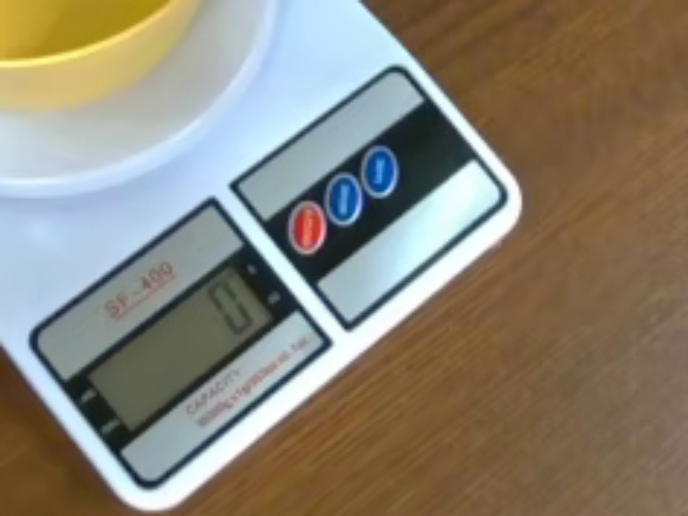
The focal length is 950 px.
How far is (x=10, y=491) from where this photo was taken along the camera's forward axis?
0.264 metres

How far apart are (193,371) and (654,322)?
0.147 metres

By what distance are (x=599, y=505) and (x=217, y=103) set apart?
0.164 m

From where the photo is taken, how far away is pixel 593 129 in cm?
32.7

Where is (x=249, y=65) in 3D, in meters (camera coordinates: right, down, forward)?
(-0.029, -0.057, 0.284)

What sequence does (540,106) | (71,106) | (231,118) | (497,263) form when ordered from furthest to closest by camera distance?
(540,106) > (497,263) > (231,118) > (71,106)

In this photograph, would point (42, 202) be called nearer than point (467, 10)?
Yes

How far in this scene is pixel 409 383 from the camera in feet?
0.953

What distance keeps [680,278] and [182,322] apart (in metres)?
0.161

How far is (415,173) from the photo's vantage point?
0.962ft

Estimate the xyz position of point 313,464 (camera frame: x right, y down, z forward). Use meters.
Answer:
(-0.010, 0.061, 0.278)

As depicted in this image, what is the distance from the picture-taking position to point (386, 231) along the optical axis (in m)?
0.287

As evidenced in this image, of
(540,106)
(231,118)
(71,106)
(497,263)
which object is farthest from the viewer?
(540,106)

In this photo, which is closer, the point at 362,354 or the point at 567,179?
the point at 362,354

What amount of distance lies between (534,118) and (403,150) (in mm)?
57

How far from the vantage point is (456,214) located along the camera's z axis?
0.961 ft

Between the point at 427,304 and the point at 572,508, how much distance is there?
0.245ft

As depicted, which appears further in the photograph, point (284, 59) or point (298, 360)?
point (284, 59)

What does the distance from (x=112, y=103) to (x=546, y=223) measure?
0.469 feet

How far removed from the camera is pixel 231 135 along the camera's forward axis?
28.5 cm

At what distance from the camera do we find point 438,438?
286mm

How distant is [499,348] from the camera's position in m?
0.298

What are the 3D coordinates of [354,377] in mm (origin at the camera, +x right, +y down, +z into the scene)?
(2, 36, 289)
